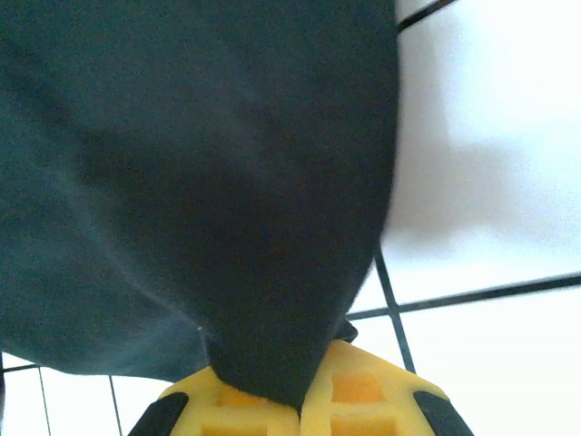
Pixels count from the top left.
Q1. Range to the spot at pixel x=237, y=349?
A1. about 2.9 in

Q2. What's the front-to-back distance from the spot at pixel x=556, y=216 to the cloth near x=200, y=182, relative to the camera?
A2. about 1.5 in

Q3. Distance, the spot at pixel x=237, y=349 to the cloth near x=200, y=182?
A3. about 3.4 in

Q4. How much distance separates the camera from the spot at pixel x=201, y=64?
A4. about 6.1 in

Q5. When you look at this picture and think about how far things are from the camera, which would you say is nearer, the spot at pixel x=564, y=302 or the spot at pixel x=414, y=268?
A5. the spot at pixel x=564, y=302

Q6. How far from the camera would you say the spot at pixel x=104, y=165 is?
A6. about 6.7 in

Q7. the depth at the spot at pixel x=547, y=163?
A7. about 4.3 in

